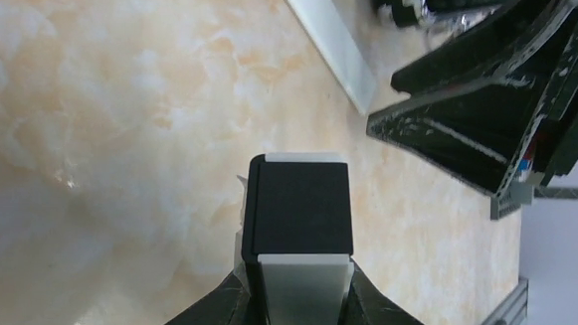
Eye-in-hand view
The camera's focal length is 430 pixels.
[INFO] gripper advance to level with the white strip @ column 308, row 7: 5.7 in.
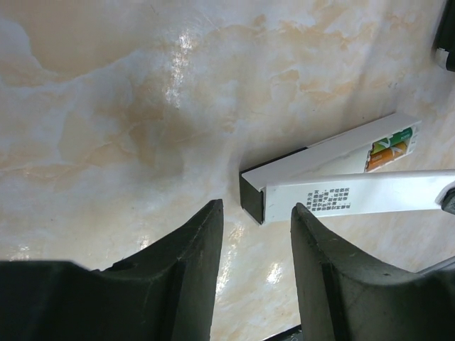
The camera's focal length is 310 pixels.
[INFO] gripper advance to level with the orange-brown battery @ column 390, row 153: 3.0 in.
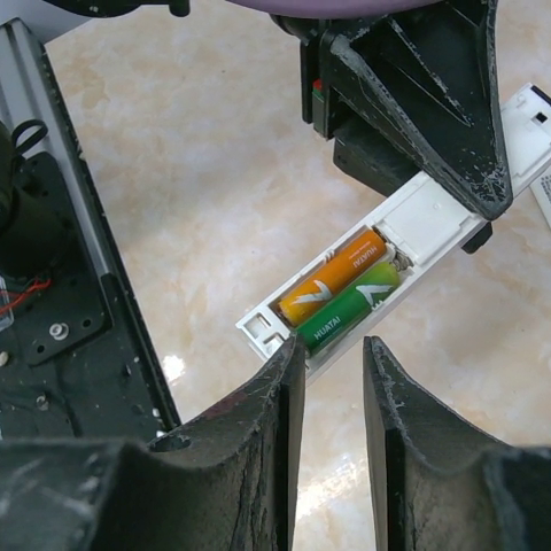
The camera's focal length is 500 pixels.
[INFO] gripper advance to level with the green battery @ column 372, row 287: 0.9 in.
